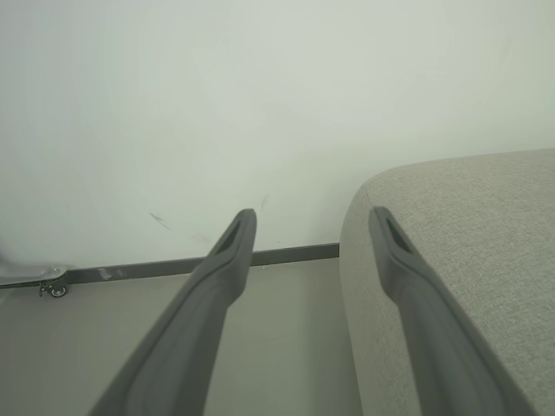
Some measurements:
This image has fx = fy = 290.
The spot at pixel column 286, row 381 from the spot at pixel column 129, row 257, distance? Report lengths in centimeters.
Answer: ~54.6cm.
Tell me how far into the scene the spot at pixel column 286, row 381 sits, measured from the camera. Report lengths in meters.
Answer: ~0.511m.
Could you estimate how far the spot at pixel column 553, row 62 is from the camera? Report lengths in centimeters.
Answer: ~51.3cm.
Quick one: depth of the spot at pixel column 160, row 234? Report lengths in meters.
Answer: ~0.764m.
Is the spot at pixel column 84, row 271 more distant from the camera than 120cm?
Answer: Nope.
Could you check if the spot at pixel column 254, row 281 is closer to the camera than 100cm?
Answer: Yep.
